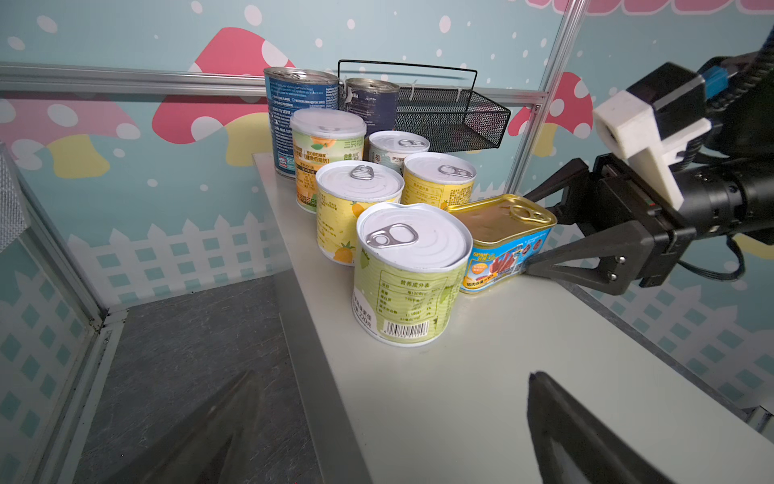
the green tin near (x=402, y=272) real width: 7 centimeters.
the flat gold tin near (x=498, y=226) depth: 22 centimeters.
the green tin near (x=402, y=272) depth: 14 centimeters.
